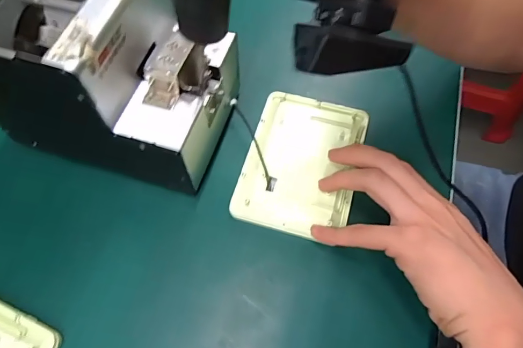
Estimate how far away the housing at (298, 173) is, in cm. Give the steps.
Edges: (315, 99), (284, 232)
Real size ≈ 12.2 cm
Apparent size = √((315 - 284)² + (232 - 99)²) = 137 px
Focal length ≈ 390 px
Depth = focal length · real size / apparent size = 390 · 12.2 / 137 = 34.7 cm
